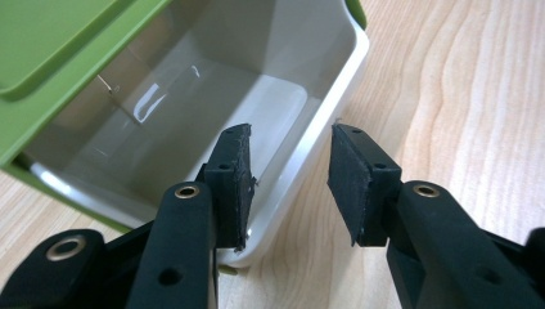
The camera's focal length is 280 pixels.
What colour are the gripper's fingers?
Black
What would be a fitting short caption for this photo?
Robot gripper at the edge of a plastic container
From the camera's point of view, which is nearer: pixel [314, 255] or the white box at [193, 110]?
pixel [314, 255]
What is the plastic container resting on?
The container is resting on a surface with a light wood grain.
